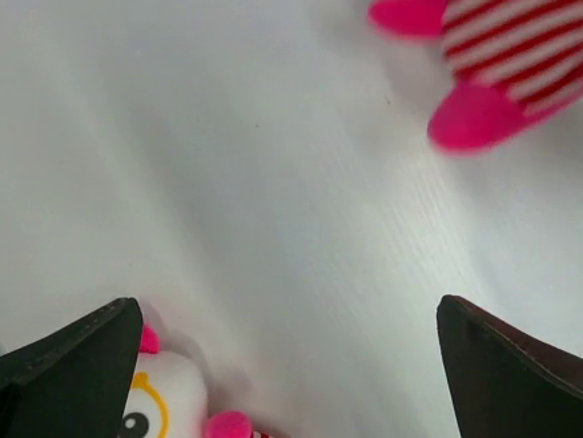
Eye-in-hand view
Prompt: What's the length of the vector from the spot at pixel (221, 96) to the spot at pixel (129, 12) in cm?
Response: 7.8cm.

Prompt: Give the depth of the spot at pixel (563, 183) relative to the camera. Report lengths in cm.
Response: 33.3cm.

Prompt: From this vantage point, how far off is the spot at pixel (8, 406) in cm?
Response: 7.9cm.

Prompt: Quick sanity check: the spot at pixel (445, 328) more than 20cm out from the camera?
Response: No.

Prompt: distance from camera to the spot at pixel (55, 104) in cm?
Response: 35.4cm.

Prompt: What's the distance from my viewpoint to the spot at pixel (129, 12) in cm?
Response: 33.5cm.

